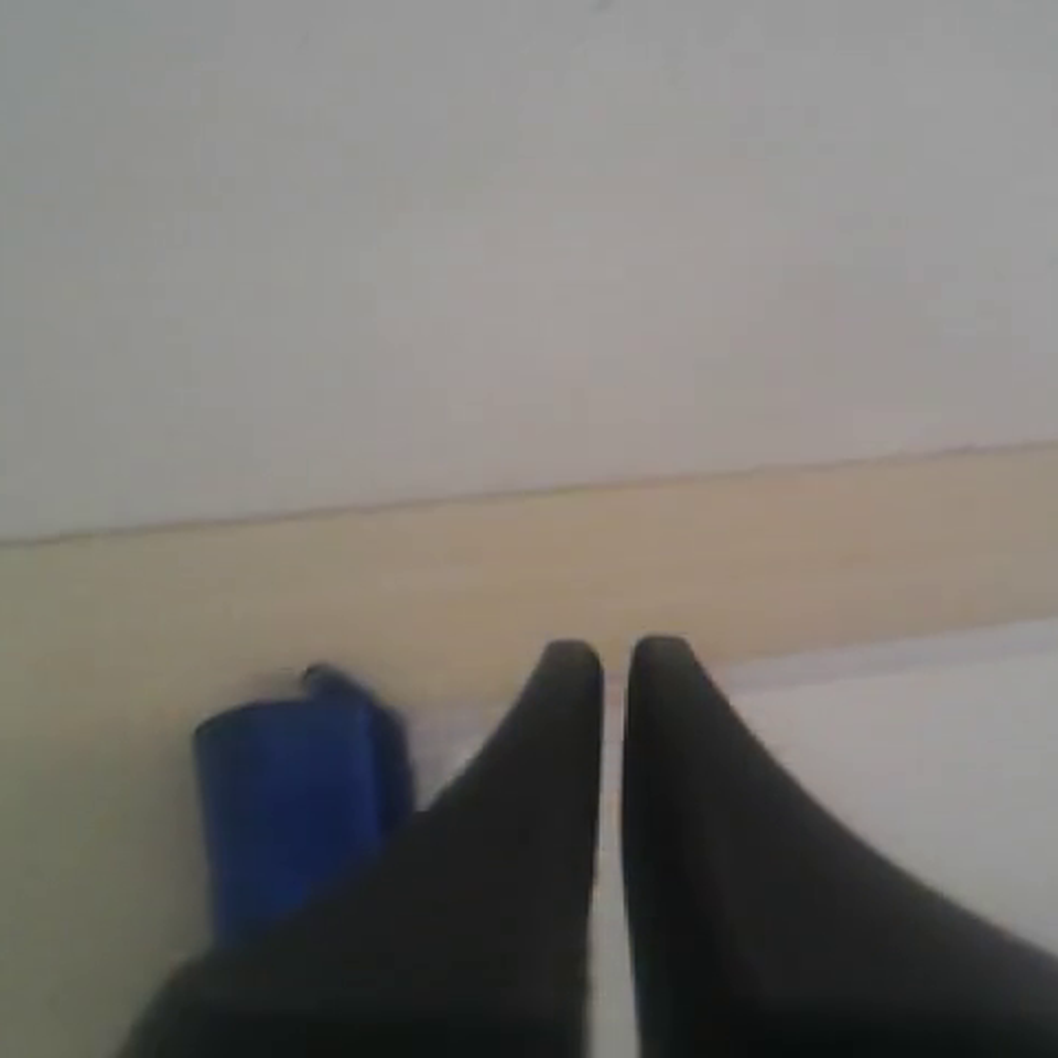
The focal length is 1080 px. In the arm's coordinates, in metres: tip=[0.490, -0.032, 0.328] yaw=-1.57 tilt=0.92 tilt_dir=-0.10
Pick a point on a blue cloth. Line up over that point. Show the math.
Blue cloth: at (289, 805)
Spot straight below the gripper: (507, 1040)
Offset right in the picture ≈ -0.087 m
Offset up in the picture ≈ 0.074 m
Picture right, in the arm's axes = (cos(yaw), sin(yaw)) = (cos(-1.57), sin(-1.57)) = (0.001, -1.000)
Picture up, in the arm's axes = (-sin(yaw), cos(yaw)) = (1.000, 0.001)
Move = offset right · picture right + offset up · picture up = -0.087 · (0.001, -1.000) + 0.074 · (1.000, 0.001) = (0.074, 0.087) m
Goal = tip + move = (0.490, -0.032) + (0.074, 0.087) = (0.564, 0.055) m
Distance to move = √(0.074² + 0.087²) = 0.114 m
Lined up to begin with (within 0.02 m)? 0.114 ≥ 0.02, so no
